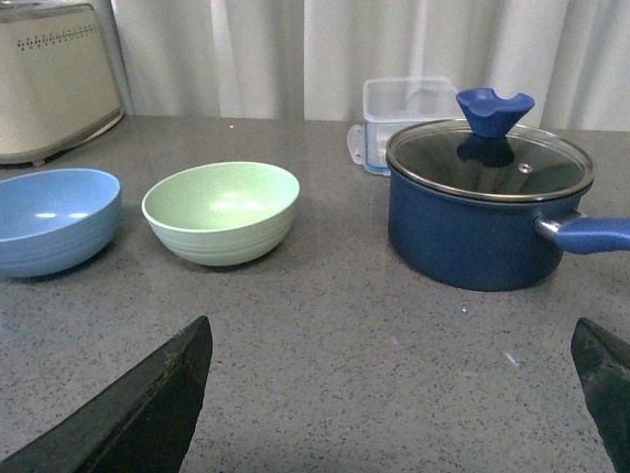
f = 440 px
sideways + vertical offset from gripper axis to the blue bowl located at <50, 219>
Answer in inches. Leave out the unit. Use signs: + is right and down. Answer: [-11.7, +5.2]
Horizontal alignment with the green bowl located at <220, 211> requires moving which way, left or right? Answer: left
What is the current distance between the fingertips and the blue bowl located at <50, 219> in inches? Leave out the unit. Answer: 17.2
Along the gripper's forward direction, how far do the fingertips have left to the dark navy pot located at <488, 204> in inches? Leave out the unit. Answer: 7.5
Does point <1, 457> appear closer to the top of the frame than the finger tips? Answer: no
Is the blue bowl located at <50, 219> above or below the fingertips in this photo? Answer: above
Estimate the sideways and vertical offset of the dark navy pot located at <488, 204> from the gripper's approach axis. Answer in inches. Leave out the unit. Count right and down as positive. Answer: [+3.4, +2.5]
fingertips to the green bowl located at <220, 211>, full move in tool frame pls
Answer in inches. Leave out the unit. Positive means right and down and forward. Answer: [-5.2, +5.0, +11.9]
